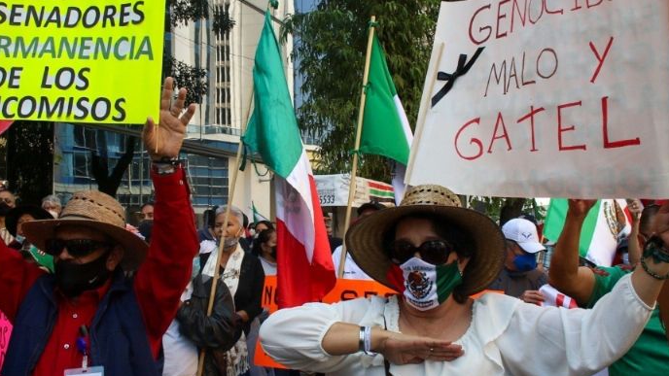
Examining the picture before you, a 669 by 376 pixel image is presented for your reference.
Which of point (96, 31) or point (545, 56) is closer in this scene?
point (545, 56)

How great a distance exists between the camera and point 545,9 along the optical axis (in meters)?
3.39

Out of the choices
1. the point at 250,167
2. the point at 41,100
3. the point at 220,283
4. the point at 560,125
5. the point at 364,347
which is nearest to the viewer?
the point at 364,347

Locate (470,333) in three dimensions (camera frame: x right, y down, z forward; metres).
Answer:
(0.42, 0.45, 2.64)

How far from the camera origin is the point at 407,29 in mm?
13719

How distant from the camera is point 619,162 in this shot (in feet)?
9.11

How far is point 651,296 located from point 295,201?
11.7 feet

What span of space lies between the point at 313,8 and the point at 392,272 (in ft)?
40.8

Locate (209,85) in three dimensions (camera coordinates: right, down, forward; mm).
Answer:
(-3109, -2564, 20713)

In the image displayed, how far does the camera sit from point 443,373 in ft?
8.32

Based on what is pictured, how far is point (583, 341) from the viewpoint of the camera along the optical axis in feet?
7.85

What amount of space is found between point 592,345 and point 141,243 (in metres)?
1.76

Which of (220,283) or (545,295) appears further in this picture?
(220,283)

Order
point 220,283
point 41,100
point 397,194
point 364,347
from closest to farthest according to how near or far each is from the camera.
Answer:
point 364,347 → point 41,100 → point 220,283 → point 397,194

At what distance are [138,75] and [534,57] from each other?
1917 mm

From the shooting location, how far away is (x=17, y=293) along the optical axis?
10.6ft

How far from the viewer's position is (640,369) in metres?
3.56

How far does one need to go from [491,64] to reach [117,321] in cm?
187

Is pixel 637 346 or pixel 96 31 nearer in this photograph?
pixel 637 346

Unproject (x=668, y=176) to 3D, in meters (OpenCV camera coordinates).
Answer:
(1.00, -0.04, 2.56)

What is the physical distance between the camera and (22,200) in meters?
14.6

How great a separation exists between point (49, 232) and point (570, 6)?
2.23 meters

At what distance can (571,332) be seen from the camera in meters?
2.44
